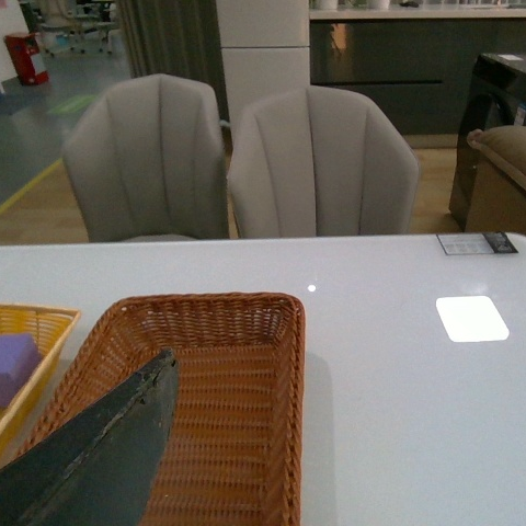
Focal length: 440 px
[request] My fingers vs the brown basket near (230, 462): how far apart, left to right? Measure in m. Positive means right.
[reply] -0.099
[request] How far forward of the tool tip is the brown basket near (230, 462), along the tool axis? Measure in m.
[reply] 0.196
